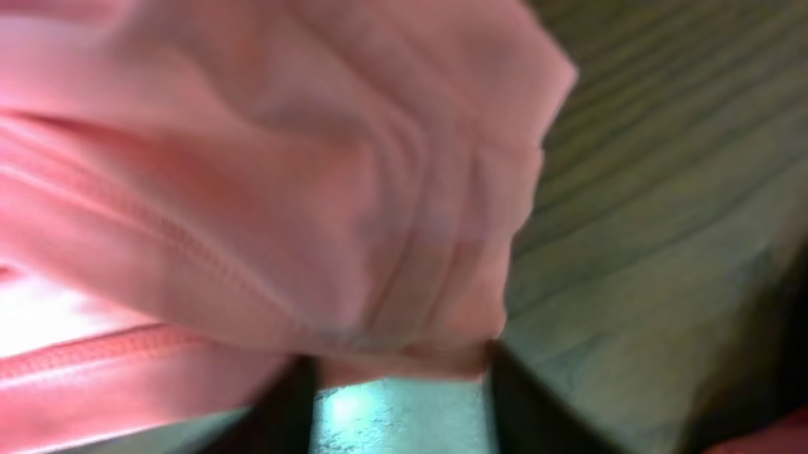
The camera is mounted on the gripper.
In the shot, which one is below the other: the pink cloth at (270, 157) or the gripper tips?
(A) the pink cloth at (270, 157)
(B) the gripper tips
B
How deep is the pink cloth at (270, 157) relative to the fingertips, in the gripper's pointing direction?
1.9 cm
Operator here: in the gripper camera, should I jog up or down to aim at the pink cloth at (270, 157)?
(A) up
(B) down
A
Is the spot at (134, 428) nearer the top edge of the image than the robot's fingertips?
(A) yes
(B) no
B
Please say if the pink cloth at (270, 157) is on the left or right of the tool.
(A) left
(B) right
A
